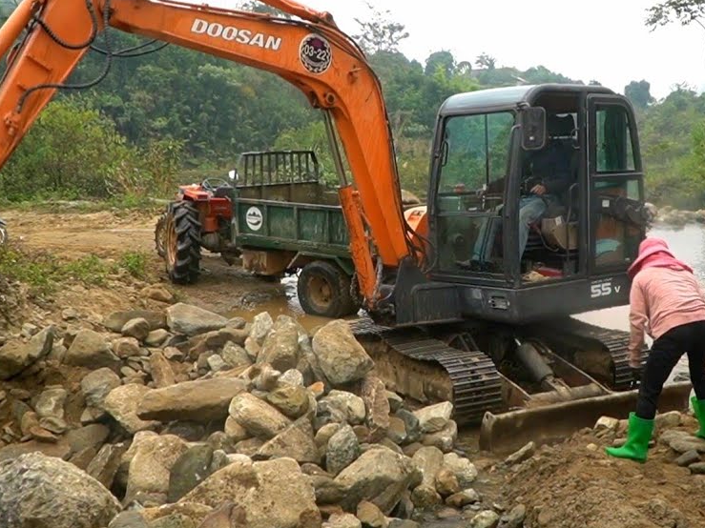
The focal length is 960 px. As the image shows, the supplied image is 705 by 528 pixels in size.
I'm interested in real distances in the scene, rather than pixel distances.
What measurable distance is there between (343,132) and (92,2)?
215 centimetres

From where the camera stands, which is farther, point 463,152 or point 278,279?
point 278,279

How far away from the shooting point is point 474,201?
7.29 meters

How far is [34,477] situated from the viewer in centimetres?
411

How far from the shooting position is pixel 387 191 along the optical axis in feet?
25.0

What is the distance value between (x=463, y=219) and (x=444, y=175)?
0.39m

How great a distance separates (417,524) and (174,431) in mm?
1676

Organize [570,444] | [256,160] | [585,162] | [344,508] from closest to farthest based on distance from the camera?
[344,508] < [570,444] < [585,162] < [256,160]

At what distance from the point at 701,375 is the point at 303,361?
8.52 feet

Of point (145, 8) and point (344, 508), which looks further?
point (145, 8)

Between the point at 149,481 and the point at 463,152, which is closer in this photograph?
the point at 149,481

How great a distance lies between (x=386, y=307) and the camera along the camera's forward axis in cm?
757

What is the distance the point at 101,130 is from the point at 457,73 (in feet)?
99.5

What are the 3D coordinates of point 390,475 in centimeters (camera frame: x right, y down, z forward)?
(20, 108, 489)

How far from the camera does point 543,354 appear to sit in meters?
7.33

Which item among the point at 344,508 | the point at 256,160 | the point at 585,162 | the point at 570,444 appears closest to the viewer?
the point at 344,508

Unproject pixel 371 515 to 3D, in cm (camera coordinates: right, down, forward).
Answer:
(9, 122, 465)

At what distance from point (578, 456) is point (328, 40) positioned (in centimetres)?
368

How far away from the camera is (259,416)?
211 inches

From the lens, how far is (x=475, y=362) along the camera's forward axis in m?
6.79

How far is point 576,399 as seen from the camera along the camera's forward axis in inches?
253

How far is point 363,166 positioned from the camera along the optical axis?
7553 mm

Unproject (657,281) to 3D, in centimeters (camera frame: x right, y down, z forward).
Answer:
(169, 10, 523)
